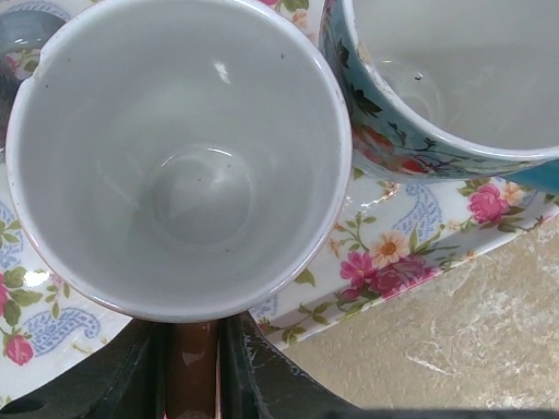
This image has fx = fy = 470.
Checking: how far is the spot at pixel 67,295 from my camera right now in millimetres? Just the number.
201

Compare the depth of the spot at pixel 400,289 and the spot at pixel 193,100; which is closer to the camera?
spot at pixel 193,100

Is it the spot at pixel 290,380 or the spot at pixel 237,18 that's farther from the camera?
spot at pixel 237,18

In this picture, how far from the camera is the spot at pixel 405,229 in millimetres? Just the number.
217

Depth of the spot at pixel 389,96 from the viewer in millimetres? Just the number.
114

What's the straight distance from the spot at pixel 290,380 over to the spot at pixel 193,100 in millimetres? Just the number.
99

